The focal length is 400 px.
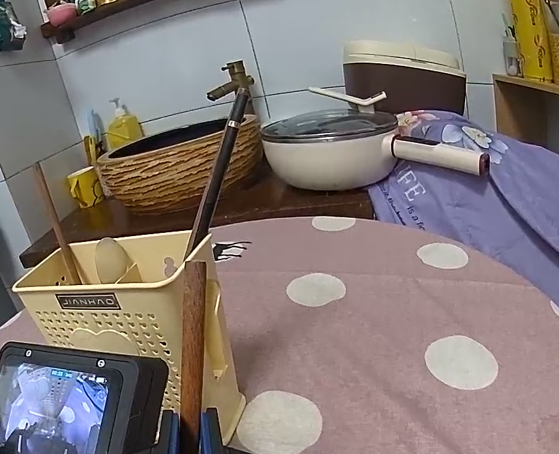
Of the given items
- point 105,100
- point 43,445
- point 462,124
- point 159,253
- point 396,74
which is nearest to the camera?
point 43,445

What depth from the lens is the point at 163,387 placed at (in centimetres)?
15.6

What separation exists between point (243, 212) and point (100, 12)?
74.5cm

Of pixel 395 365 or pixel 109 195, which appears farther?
pixel 109 195

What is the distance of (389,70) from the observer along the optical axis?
834 mm

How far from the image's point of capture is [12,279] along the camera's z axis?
2.986 feet

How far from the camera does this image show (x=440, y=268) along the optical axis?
47.3 cm

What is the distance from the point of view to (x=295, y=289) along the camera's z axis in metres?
0.473

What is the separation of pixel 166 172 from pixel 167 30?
0.554 metres

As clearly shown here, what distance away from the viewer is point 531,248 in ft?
1.863

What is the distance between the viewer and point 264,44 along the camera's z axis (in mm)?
1052

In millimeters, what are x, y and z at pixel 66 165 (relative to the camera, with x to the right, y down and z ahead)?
(-611, -209, 1065)

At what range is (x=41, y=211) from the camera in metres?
0.923

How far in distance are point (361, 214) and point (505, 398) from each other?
47.4 centimetres

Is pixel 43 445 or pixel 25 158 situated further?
pixel 25 158

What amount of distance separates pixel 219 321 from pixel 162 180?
551 millimetres

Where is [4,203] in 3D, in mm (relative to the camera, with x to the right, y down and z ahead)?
(-662, -92, 825)
